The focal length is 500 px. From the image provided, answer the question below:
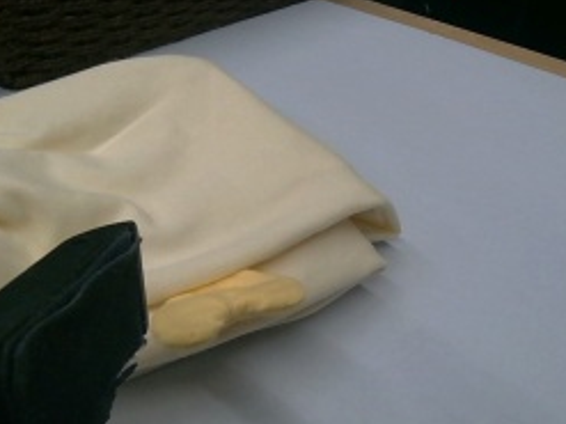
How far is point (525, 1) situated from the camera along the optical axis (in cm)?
162.4

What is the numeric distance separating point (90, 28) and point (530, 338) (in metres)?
0.330

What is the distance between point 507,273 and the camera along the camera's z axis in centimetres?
21.7

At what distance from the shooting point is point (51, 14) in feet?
1.079

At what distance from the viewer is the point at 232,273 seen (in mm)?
163

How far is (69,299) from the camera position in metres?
0.068

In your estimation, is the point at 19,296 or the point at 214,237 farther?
the point at 214,237

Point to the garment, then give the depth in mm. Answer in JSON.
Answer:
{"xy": [127, 163], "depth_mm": 199}

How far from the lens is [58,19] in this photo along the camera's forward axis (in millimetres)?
333

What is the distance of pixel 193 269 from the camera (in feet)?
0.527

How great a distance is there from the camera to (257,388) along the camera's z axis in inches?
6.80

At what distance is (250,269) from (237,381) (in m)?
0.040

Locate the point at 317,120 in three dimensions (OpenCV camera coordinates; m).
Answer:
(0.023, -0.059, 0.319)

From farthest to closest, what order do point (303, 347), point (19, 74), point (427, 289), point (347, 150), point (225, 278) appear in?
point (19, 74) > point (347, 150) > point (427, 289) > point (303, 347) > point (225, 278)

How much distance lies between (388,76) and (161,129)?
0.215m

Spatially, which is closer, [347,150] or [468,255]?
[468,255]

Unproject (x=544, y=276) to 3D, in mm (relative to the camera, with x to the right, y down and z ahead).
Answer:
(119, 29, 216)

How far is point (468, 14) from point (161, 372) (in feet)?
6.506
